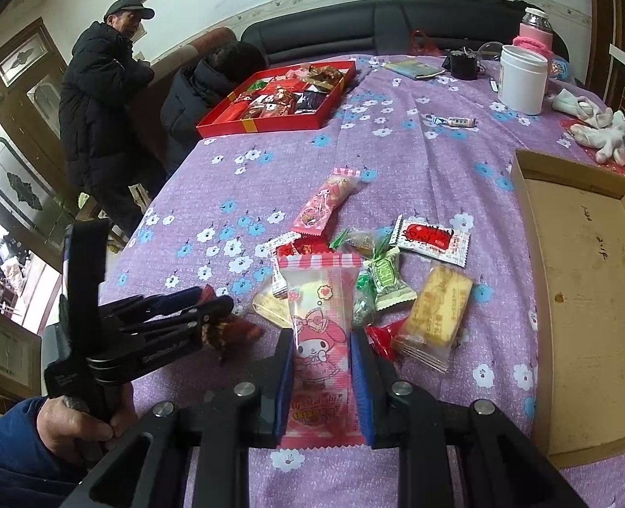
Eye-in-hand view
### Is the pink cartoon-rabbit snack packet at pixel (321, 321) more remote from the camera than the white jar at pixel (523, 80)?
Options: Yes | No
No

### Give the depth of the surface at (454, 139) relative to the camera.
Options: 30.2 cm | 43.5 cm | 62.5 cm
30.2 cm

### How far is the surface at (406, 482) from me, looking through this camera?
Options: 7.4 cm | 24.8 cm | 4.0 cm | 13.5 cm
4.0 cm

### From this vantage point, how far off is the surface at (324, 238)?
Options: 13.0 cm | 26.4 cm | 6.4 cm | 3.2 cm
26.4 cm

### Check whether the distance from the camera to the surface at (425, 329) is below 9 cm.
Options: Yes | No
No

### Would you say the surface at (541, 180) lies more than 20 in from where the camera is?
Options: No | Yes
No

